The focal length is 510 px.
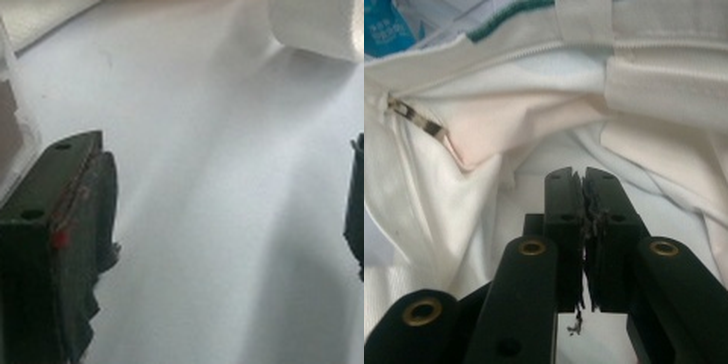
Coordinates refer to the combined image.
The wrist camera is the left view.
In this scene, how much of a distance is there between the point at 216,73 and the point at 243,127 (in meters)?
0.020

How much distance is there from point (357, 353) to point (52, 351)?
66 millimetres

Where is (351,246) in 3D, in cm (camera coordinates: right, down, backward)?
(3.2, 1.2, -9.6)

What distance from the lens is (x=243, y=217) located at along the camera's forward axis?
0.121m

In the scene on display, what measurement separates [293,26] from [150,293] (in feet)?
0.241

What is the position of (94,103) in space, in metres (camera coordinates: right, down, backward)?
(-0.024, -0.021, -0.137)

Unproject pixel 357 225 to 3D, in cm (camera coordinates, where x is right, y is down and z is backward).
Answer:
(3.2, 0.8, -9.2)

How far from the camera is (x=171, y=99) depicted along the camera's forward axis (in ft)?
0.454

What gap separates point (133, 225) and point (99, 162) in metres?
0.036

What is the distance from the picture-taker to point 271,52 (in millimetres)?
148

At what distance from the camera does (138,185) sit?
0.408 feet

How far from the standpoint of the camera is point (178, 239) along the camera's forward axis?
118 mm

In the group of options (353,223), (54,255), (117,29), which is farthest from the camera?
(117,29)

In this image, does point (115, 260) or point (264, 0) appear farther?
point (264, 0)

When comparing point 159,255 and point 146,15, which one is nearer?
point 159,255

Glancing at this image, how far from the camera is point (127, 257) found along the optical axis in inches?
4.53

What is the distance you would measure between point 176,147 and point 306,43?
43 millimetres

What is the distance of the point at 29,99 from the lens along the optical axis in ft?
0.449

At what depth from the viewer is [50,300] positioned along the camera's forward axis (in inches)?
2.61

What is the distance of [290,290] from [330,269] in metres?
0.011

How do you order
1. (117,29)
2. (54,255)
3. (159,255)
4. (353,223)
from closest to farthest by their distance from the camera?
(54,255) → (353,223) → (159,255) → (117,29)

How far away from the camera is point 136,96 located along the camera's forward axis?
0.138m
